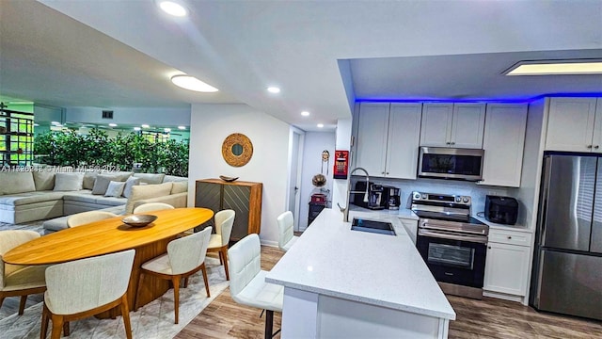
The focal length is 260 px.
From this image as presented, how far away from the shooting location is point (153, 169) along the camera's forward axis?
6707 millimetres

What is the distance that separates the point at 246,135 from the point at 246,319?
117 inches

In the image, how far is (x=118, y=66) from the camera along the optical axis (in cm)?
292

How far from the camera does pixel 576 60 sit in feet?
5.87

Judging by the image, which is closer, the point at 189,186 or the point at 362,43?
the point at 362,43

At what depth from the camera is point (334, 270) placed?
1.49m

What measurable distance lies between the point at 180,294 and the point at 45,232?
2.57 metres

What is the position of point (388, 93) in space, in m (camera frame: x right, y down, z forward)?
(1.08, -0.93, 3.16)

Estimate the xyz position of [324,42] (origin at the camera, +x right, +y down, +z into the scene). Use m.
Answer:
(0.11, -0.60, 1.22)

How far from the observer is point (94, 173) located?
6230 mm

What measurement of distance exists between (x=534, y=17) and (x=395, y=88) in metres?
1.97

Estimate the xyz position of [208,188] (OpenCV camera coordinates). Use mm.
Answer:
(-1549, 322, 4293)

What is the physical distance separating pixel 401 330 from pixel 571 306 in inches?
110

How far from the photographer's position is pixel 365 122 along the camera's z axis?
3594mm

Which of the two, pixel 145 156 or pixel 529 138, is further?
pixel 145 156

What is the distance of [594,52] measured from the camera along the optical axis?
6.06ft

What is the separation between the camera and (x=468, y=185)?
354 cm

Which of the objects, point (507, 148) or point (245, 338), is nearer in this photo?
point (245, 338)

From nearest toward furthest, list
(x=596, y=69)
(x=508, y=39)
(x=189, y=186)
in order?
(x=508, y=39)
(x=596, y=69)
(x=189, y=186)

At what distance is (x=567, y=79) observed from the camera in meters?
2.33

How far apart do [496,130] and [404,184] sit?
4.20 feet

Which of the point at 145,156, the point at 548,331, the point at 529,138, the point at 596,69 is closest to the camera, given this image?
the point at 596,69

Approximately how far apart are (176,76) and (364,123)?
2.50m
